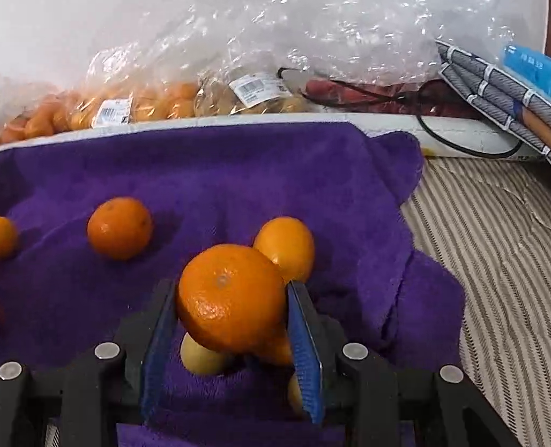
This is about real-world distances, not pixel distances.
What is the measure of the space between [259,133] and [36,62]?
0.381 meters

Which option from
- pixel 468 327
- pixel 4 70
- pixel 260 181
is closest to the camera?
pixel 468 327

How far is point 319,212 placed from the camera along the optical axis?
200mm

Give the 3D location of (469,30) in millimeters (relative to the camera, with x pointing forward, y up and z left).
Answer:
(306, 229, -252)

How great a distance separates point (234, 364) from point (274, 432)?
4.9cm

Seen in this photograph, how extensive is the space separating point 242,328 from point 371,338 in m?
0.058

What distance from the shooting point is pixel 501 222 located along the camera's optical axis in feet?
0.671

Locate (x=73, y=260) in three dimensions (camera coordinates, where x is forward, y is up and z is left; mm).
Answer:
(187, -27, 132)

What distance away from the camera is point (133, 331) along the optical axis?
0.271 ft

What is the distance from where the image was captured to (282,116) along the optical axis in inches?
10.11

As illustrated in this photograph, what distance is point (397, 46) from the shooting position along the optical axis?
270mm

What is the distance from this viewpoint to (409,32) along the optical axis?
270 millimetres

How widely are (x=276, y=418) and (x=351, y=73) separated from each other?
26.5 cm

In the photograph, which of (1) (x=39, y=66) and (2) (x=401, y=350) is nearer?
(2) (x=401, y=350)

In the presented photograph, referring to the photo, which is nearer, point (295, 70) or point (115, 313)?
point (115, 313)

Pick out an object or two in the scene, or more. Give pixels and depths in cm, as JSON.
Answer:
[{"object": "mandarin", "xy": [230, 304], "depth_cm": 10.3}]

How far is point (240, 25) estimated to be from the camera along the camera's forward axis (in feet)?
1.024

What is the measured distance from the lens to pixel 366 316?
13.7cm
